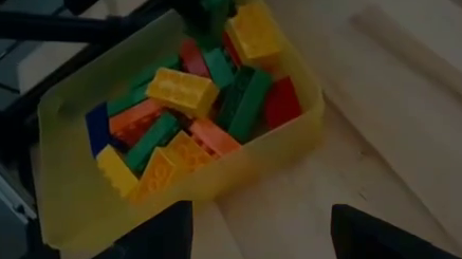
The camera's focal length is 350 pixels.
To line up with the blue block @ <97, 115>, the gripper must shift left.
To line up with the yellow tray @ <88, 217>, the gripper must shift left.
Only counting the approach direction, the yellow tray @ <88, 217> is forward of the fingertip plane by 19 centimeters.
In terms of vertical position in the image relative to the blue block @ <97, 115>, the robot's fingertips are further down.
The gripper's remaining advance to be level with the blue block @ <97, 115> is 27 centimeters.
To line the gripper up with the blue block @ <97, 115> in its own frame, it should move 16 centimeters left and 4 centimeters down.
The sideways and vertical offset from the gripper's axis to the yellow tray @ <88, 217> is 15 centimeters left and 11 centimeters down.
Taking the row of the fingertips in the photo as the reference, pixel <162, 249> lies below it.
